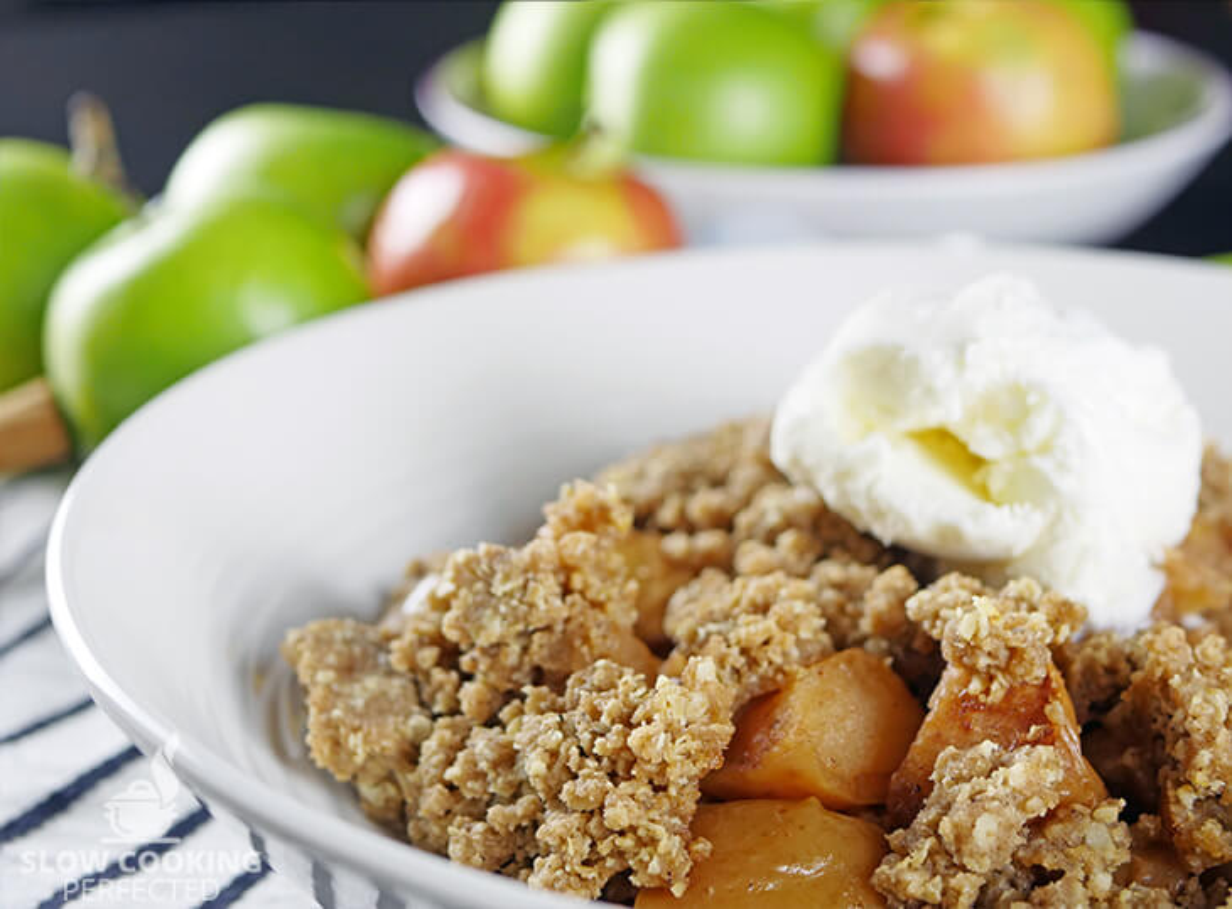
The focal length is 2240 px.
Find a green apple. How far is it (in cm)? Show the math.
Pixel: (186, 301)
Opposite edges: (48, 365), (341, 233)
Span in the image = √((341 − 48)² + (365 − 233)²) = 321 px
Physical span ≈ 6.4 cm
Depth = focal length × physical span ÷ span in the image = 2240 × 6.4 ÷ 321 = 44.7 cm
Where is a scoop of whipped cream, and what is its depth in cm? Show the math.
Pixel: (1001, 441)
Opposite edges: (805, 373), (1194, 508)
Span in the image = √((1194 − 805)² + (508 − 373)²) = 412 px
Physical span ≈ 6.4 cm
Depth = focal length × physical span ÷ span in the image = 2240 × 6.4 ÷ 412 = 34.8 cm
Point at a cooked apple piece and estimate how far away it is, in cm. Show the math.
Pixel: (998, 727)
Opposite edges: (907, 753), (1077, 724)
Span in the image = √((1077 − 907)² + (753 − 724)²) = 172 px
Physical span ≈ 2.4 cm
Depth = focal length × physical span ÷ span in the image = 2240 × 2.4 ÷ 172 = 31.3 cm
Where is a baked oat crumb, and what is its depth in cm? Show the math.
Pixel: (996, 629)
Opposite edges: (907, 613), (1067, 640)
Span in the image = √((1067 − 907)² + (640 − 613)²) = 162 px
Physical span ≈ 2.3 cm
Depth = focal length × physical span ÷ span in the image = 2240 × 2.3 ÷ 162 = 31.8 cm
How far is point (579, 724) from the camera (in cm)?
31.2
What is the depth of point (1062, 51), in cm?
54.5
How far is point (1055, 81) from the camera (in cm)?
54.4
